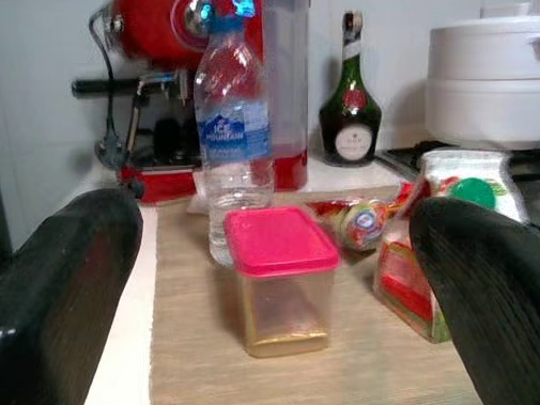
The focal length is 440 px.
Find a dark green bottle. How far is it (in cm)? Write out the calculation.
Pixel: (351, 99)
Edge pixels: (350, 11), (350, 165)
Size in pixels = 165 − 11 = 154 px
True size ≈ 23.6 cm
Depth = focal length × true size / size in pixels = 440 × 23.6 / 154 = 67.4 cm
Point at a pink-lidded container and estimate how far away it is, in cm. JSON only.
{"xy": [280, 279], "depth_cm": 25.4}
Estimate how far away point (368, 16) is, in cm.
74.9
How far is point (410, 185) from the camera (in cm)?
43.4
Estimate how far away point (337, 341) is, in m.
0.286
